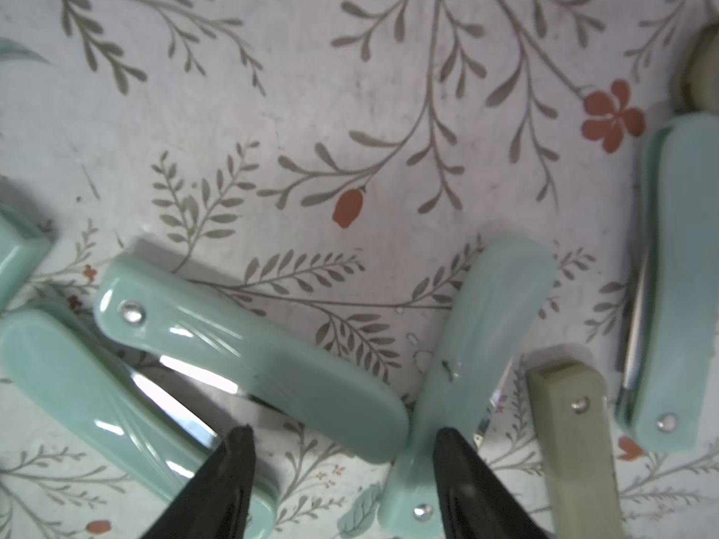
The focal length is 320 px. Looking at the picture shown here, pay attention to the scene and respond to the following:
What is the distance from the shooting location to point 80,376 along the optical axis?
0.286 ft

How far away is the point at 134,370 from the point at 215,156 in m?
0.066

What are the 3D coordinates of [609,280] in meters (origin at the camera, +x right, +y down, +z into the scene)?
(0.079, 0.003, 0.107)

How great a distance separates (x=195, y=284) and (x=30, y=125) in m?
0.058

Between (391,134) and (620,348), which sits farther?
(620,348)

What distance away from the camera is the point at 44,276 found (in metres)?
0.090

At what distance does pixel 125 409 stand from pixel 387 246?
8.8cm

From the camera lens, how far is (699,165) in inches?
3.65

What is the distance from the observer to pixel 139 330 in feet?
0.293

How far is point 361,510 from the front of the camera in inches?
4.57

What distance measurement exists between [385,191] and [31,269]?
10.2 cm

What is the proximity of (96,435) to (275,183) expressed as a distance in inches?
3.38

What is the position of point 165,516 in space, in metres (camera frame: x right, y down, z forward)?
(-0.038, 0.045, 0.061)

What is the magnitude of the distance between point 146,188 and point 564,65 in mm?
122

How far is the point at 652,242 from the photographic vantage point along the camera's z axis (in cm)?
10.0

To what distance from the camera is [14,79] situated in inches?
3.13

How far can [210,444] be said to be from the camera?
0.328 ft

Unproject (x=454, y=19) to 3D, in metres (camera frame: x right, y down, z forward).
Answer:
(0.025, -0.063, 0.088)

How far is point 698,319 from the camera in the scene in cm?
10.3

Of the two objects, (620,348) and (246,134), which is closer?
(246,134)
